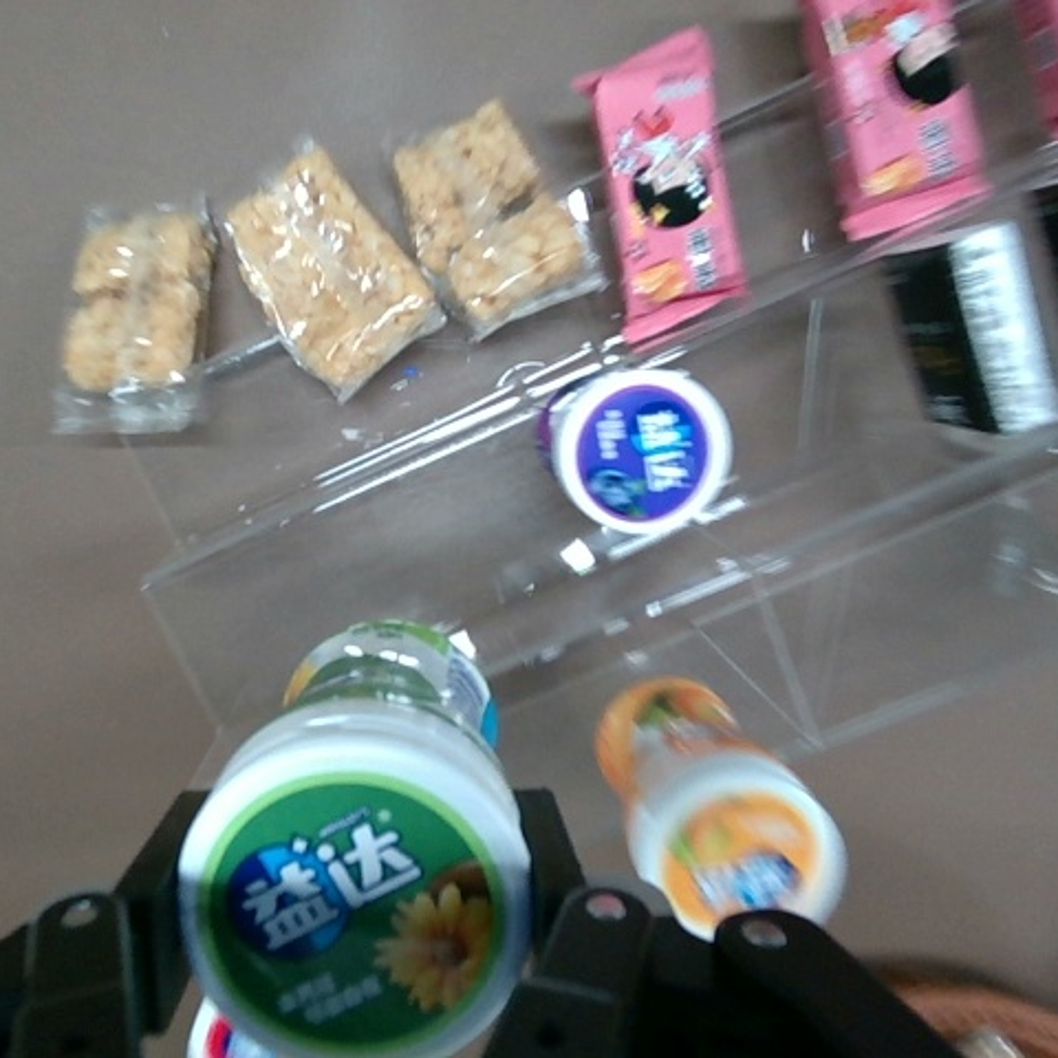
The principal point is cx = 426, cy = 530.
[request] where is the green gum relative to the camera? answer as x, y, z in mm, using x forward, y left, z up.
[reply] (123, 11, -53)
